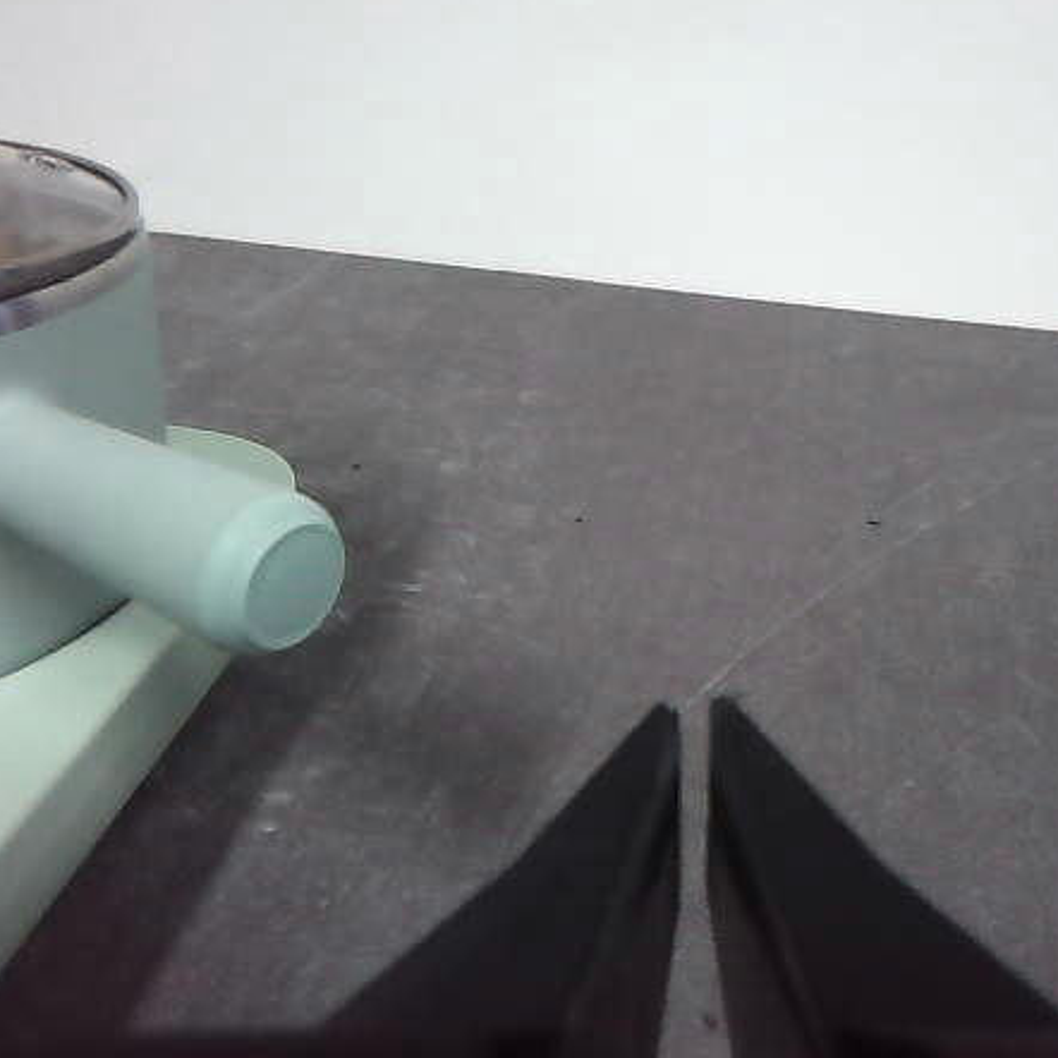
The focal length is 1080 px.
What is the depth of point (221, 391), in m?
0.524
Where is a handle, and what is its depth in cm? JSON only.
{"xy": [235, 556], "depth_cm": 19.1}
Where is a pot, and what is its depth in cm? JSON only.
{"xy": [56, 508], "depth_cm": 21.2}
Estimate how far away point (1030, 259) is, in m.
0.710
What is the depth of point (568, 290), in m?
0.708
